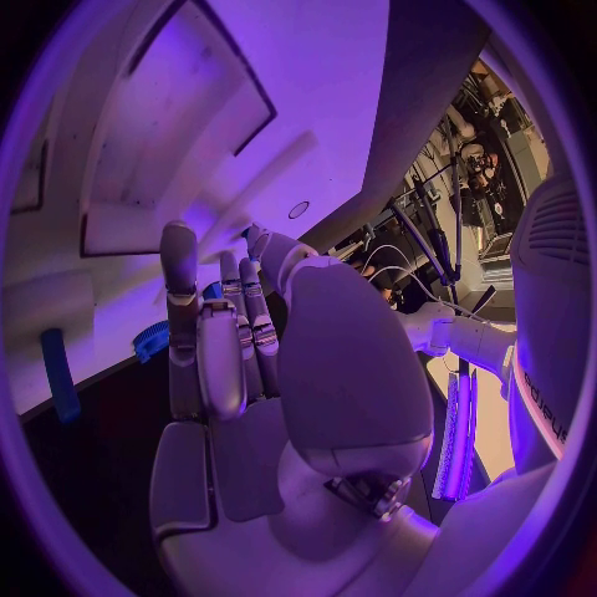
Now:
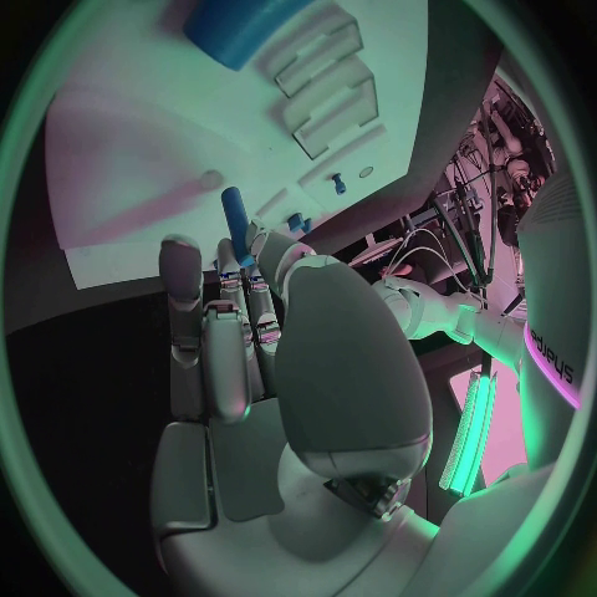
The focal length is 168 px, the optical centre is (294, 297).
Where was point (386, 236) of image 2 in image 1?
[346, 243]
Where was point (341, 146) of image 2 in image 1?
[241, 188]
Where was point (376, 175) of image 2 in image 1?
[318, 205]
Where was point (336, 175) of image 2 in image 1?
[250, 229]
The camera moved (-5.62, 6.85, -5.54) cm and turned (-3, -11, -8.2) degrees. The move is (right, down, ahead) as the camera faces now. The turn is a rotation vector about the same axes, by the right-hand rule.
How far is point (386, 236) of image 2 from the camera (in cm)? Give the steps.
In image 1: (346, 243)
Lens distortion: too large to triangulate
Estimated depth ≈ 144.3 cm
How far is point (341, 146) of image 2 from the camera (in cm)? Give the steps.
In image 1: (241, 188)
Lens distortion: too large to triangulate
Estimated depth ≈ 14.6 cm
